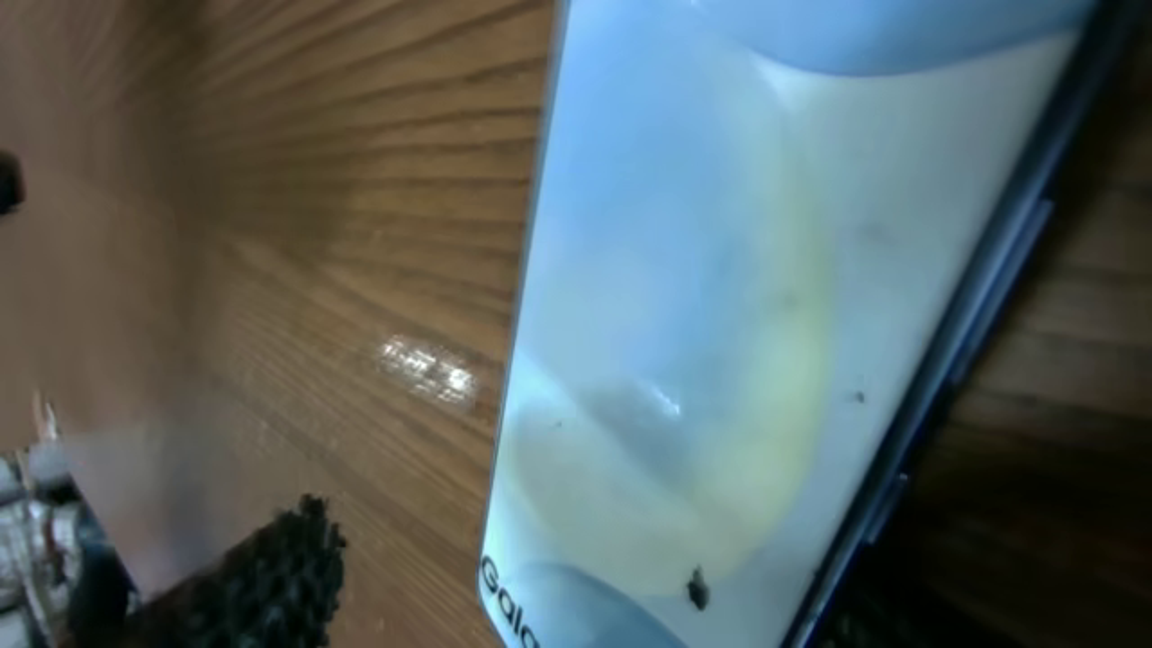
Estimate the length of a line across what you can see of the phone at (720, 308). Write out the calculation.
Physical span ≈ 7.5 cm
Edge pixels: (522, 279), (978, 346)
Span in the image = √((978 − 522)² + (346 − 279)²) = 461 px
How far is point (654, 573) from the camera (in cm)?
10.6
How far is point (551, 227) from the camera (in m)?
0.11
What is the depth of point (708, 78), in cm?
8.3
